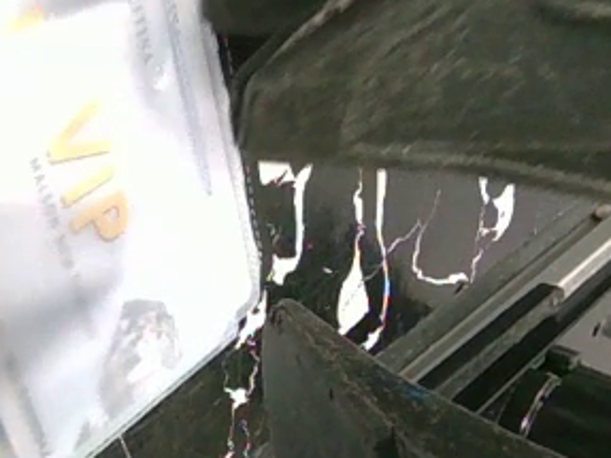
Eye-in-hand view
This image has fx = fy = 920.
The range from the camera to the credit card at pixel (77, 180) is 14.9 cm.
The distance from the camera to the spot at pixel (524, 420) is 34.5 cm.
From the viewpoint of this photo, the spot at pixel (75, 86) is 14.3 cm away.
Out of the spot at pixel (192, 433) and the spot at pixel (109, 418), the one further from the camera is the spot at pixel (192, 433).
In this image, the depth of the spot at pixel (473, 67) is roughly 10.9 cm.
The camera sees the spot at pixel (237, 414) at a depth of 22.8 cm.
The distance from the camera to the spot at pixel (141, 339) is 17.3 cm.
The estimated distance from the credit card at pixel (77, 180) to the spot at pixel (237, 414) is 9.7 cm.
